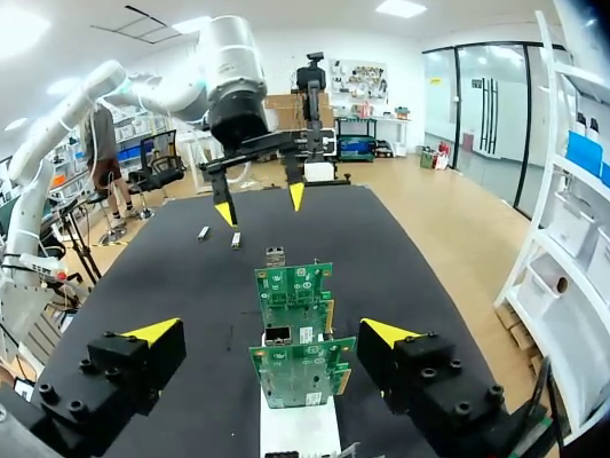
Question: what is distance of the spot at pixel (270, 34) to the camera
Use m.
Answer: about 3.081 m

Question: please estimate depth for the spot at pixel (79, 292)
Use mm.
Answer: about 1300 mm

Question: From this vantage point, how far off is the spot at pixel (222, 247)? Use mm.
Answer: about 488 mm

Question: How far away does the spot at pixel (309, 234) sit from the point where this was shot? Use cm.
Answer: about 52.4 cm

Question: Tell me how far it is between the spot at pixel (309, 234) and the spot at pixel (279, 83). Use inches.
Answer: about 155.1 in

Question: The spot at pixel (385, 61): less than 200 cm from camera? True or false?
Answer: false

